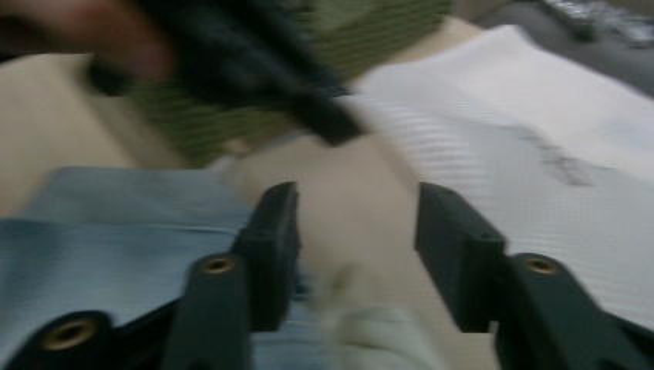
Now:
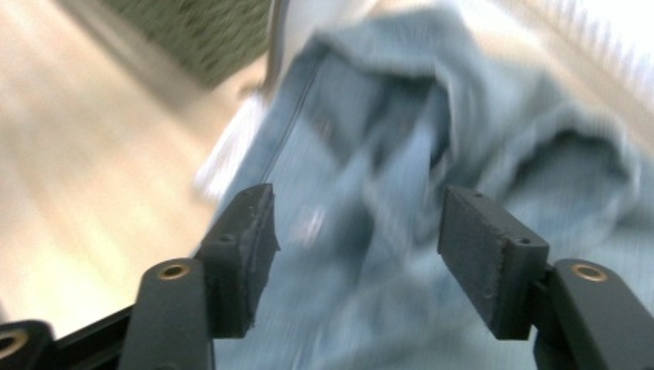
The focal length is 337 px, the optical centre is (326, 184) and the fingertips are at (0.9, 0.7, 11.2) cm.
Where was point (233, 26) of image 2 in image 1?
[217, 124]
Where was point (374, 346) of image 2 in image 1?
out of view
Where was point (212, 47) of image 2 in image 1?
[201, 136]
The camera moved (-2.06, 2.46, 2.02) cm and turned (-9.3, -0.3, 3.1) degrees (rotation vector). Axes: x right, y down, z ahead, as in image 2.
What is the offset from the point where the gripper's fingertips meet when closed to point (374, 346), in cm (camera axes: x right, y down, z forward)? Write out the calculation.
Same point in image 1: out of view, so can't triangulate
Estimated depth ≈ 15.9 cm
Right of the camera = (x − centre x) × depth ÷ focal length = (374 − 326) × 15.9 ÷ 337 = 2.3 cm
Down from the camera = (y − centre y) × depth ÷ focal length = (346 − 184) × 15.9 ÷ 337 = 7.6 cm
From the fingertips = (right, down, depth) − fingertips = (2.3, 7.6, 15.9) − (0.9, 0.7, 11.2) = (1.4, 6.9, 4.7) cm
Would closing now pinch that exact spot? no
